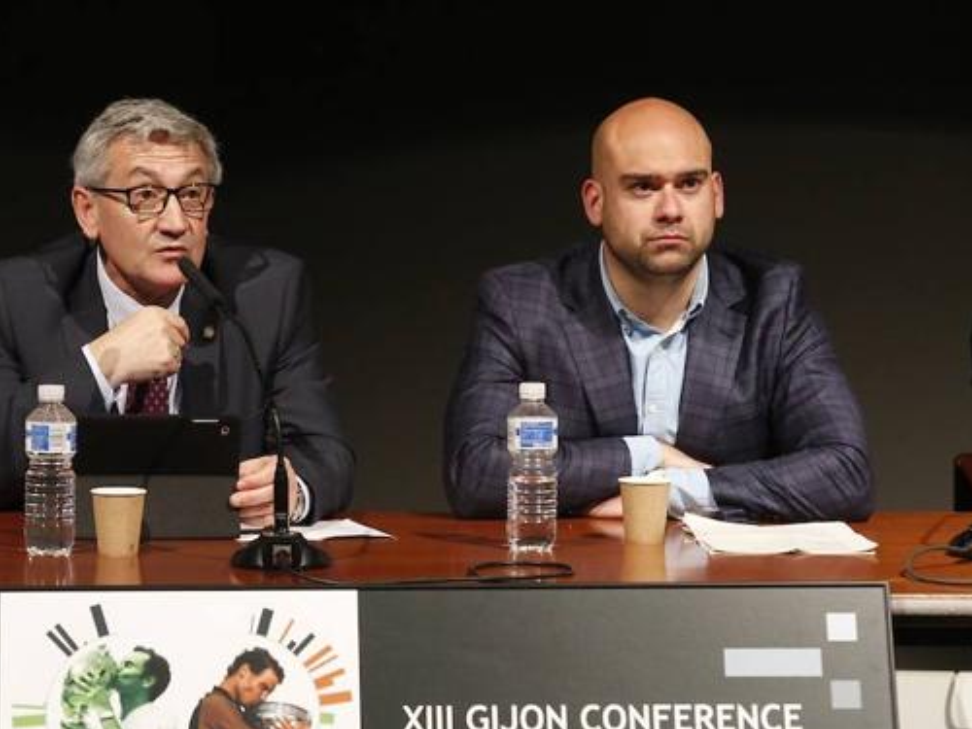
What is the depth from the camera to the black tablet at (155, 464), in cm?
530.7
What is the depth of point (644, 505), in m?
5.083
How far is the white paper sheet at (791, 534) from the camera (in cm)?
504.6
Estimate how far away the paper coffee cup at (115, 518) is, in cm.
492.5
